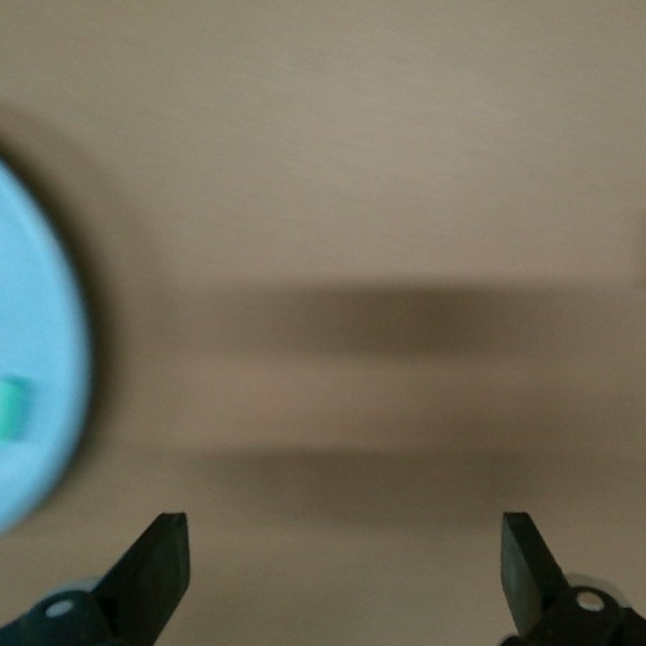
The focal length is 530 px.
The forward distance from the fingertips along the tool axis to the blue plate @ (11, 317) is 6.1 cm.
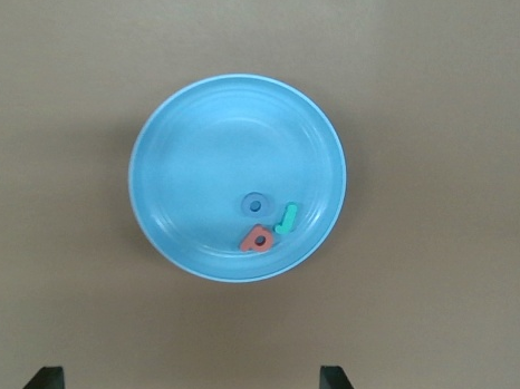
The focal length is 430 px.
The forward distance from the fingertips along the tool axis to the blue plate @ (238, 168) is 25.4 cm.
